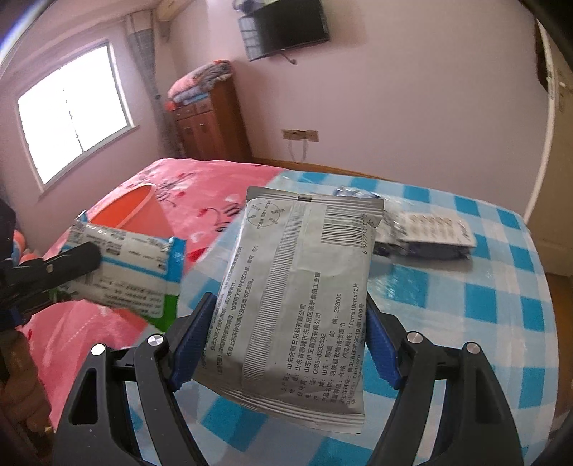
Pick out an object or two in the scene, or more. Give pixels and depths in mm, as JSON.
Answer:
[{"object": "grey sachet", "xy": [297, 298], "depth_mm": 102}, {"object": "blister pack", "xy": [430, 229], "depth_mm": 261}]

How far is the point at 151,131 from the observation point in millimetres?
2103

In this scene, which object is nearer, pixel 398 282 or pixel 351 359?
pixel 351 359

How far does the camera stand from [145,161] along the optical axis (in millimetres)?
2185

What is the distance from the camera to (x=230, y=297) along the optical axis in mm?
105

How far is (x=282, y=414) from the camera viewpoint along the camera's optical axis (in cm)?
7.9

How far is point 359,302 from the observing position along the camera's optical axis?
98 millimetres

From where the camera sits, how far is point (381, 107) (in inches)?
43.88

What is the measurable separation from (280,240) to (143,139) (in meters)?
2.88

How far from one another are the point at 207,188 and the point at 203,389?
735mm

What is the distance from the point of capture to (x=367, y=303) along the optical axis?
0.10 meters

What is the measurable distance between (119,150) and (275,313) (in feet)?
9.38

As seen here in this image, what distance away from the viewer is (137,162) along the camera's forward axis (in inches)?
82.94

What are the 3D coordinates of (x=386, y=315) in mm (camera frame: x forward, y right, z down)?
(89, 44, 35)

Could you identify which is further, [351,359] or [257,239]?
[257,239]

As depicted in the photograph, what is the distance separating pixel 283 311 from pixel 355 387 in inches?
1.98

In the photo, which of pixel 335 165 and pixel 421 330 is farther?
pixel 335 165

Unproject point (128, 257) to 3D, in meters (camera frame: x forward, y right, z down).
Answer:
(0.114, -0.103, 0.013)
